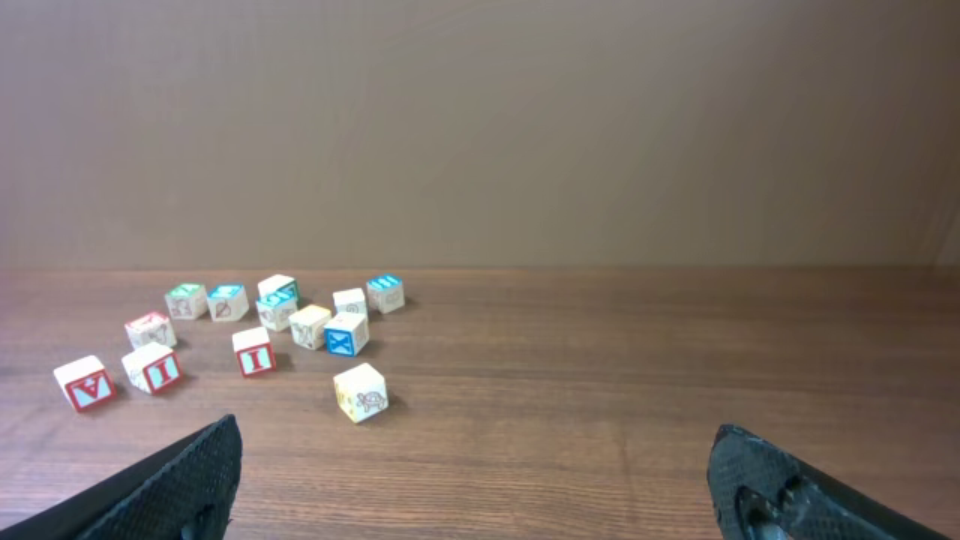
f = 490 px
- the cream cube depth from viewpoint: 14.6 inches.
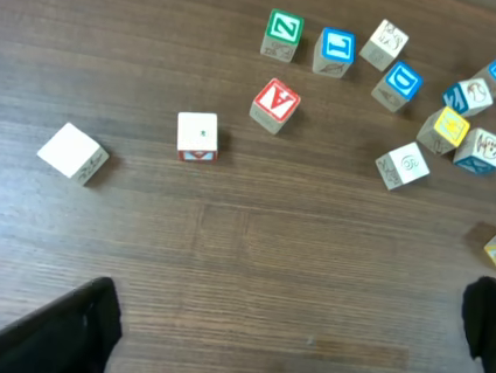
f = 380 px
- the green-faced cube @ column 284, row 34 depth from viewpoint: 13.0 inches.
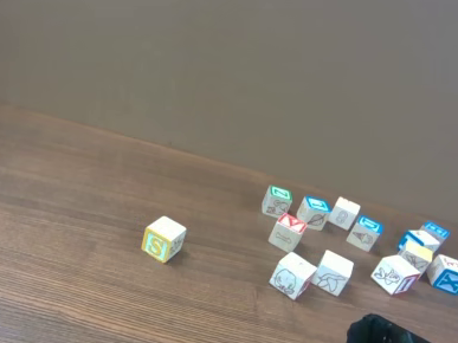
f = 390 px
- the lone cube depth from viewpoint: 14.5 inches.
